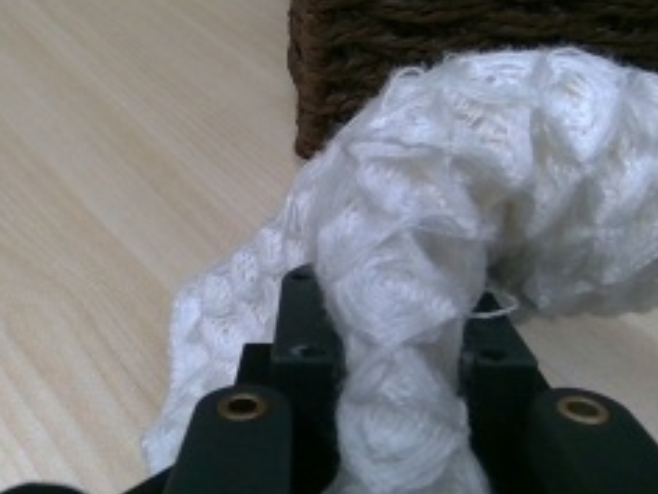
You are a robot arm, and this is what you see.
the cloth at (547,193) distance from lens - 8.5 centimeters
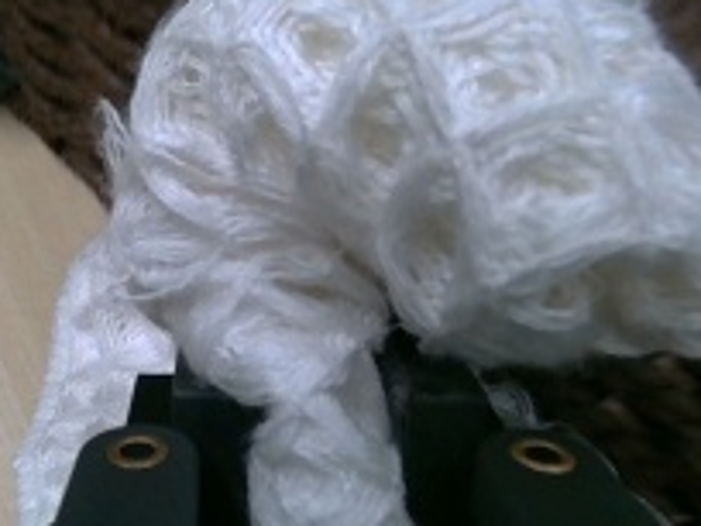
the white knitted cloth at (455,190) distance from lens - 7.2 centimeters
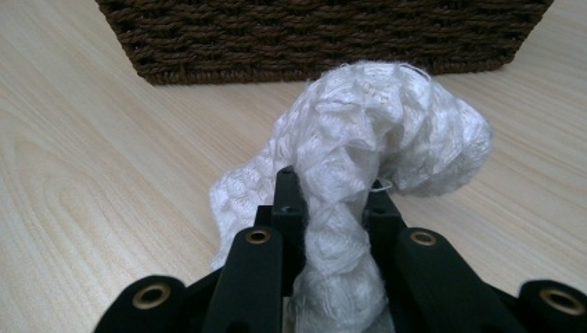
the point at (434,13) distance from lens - 17.5 centimeters
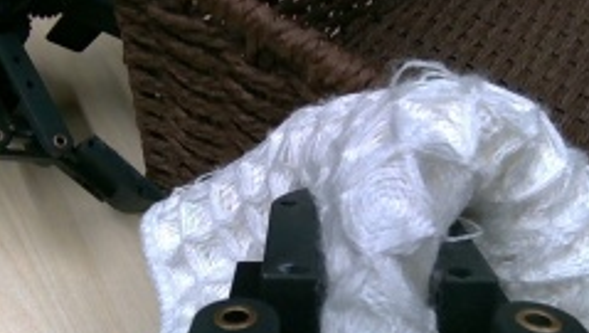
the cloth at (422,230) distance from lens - 7.7 centimeters
